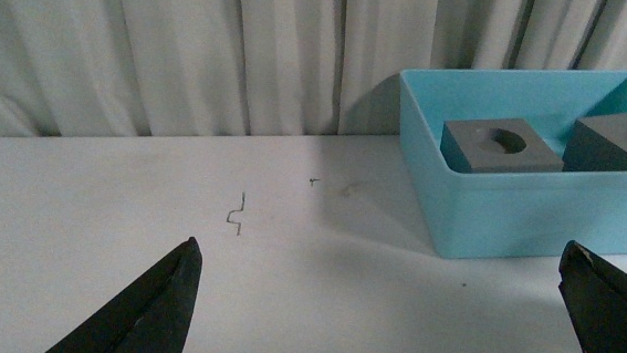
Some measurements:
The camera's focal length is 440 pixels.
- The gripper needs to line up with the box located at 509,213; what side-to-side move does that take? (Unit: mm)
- 146 mm right, more or less.
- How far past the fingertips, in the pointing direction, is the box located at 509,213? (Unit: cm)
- About 22.7 cm along the axis.
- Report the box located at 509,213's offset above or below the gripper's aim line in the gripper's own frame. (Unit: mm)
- You'd move 167 mm down.
